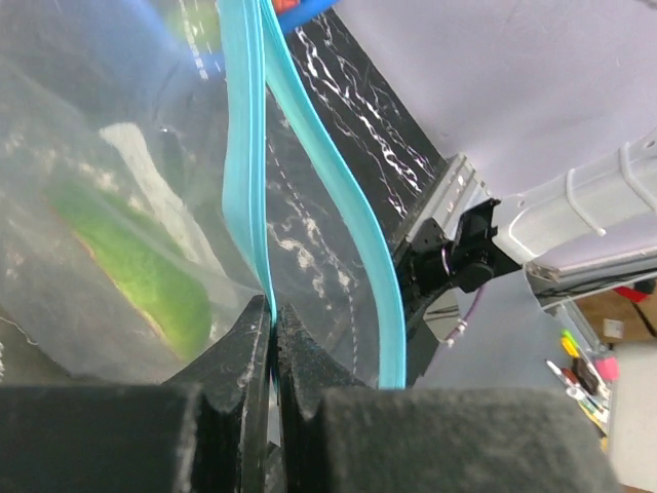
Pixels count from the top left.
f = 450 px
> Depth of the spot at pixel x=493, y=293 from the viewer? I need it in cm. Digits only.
76.0
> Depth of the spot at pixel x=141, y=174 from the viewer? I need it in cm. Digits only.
40.4
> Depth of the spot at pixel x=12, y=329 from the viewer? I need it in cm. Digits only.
30.3
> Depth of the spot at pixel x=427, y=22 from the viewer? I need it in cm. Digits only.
70.3
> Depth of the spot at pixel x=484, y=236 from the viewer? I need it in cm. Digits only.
52.0
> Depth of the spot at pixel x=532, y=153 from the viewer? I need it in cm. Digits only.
76.3
